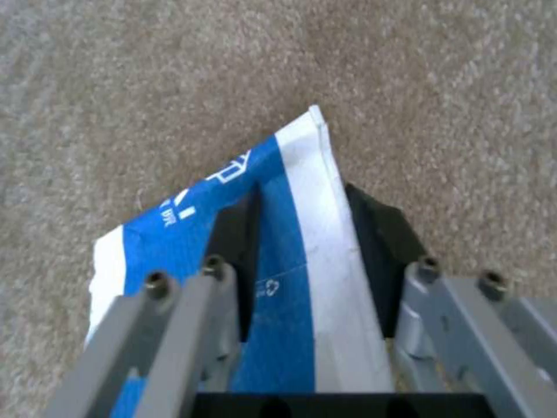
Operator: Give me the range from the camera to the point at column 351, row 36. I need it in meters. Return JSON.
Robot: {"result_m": 0.155}
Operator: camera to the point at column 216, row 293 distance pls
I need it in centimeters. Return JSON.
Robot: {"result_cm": 7.7}
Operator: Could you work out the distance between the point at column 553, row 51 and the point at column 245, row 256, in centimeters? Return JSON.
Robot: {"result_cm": 16.9}
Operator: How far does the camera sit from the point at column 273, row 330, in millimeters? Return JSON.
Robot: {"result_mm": 127}
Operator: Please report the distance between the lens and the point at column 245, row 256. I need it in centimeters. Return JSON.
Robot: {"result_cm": 9.1}
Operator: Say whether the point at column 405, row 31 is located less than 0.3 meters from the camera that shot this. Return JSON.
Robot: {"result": true}
